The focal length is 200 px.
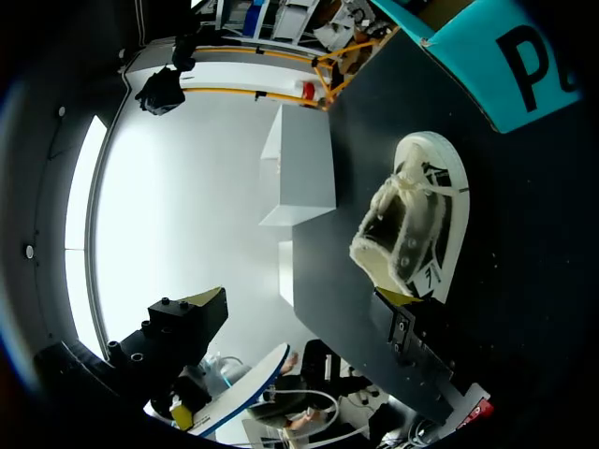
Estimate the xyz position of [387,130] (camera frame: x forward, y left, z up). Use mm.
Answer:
(297, -151, 161)

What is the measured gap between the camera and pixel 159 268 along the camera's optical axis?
1.316 meters

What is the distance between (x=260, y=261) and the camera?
1.601 meters

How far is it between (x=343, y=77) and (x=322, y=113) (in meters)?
1.692

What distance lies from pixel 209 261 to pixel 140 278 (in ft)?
2.275

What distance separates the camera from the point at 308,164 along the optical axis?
0.466 meters

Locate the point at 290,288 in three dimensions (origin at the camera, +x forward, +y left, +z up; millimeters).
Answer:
(1430, 78, -499)

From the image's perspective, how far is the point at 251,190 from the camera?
164.0 cm

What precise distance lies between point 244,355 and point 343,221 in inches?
66.66

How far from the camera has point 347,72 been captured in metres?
1.546

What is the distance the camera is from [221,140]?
1590 mm

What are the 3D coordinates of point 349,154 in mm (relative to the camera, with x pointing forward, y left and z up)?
(417, -109, 151)

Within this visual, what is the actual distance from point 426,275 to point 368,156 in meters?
0.258

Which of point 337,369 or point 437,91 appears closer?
point 437,91

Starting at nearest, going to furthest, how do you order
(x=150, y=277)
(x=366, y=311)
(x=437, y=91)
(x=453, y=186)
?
(x=453, y=186) < (x=437, y=91) < (x=366, y=311) < (x=150, y=277)

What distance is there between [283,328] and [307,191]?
5.064 ft

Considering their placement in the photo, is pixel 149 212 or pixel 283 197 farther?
pixel 149 212

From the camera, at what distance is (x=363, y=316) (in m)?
0.347

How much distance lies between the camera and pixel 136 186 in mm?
1295

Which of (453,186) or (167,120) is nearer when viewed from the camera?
(453,186)

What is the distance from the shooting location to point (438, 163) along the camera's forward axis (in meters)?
0.165

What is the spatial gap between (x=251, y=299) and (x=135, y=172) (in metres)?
1.582

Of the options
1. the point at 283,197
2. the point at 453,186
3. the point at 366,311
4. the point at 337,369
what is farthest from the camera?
the point at 337,369
